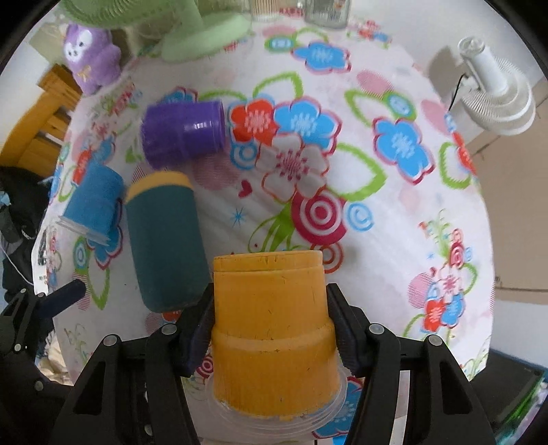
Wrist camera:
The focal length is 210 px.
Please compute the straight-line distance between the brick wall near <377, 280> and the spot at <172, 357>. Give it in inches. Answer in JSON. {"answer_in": null}
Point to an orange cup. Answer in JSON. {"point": [274, 329]}
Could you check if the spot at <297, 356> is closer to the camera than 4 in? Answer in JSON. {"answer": true}
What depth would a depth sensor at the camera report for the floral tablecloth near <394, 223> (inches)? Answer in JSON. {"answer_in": 7.0}
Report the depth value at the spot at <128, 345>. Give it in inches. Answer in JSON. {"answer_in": 2.5}
